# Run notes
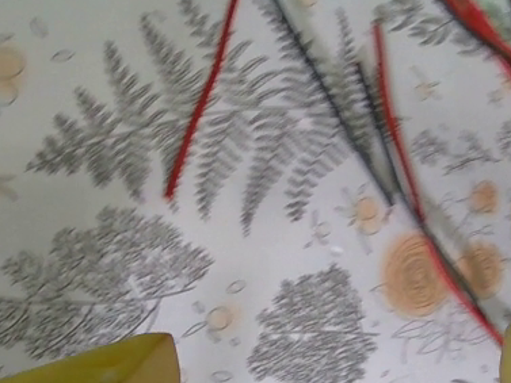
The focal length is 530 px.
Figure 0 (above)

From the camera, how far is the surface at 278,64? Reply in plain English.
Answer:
Somewhere near 9 inches.
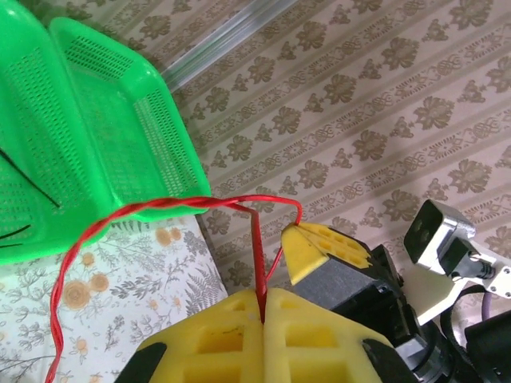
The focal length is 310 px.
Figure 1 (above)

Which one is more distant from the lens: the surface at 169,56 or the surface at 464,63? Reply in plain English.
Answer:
The surface at 169,56 is deeper.
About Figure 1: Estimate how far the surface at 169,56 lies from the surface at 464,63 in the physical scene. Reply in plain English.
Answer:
It's about 25 inches.
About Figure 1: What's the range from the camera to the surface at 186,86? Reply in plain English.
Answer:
Roughly 33 inches.
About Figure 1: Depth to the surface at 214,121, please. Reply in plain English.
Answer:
I'd estimate 31 inches.
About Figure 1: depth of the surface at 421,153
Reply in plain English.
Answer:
Roughly 24 inches.
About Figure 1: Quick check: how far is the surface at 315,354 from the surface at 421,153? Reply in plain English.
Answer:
Approximately 26 inches.
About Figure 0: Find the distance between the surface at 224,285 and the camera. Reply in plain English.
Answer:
It's 9 inches away.
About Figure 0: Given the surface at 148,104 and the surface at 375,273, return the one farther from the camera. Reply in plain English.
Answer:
That's the surface at 375,273.
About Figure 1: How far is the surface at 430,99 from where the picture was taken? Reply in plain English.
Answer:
Somewhere near 24 inches.
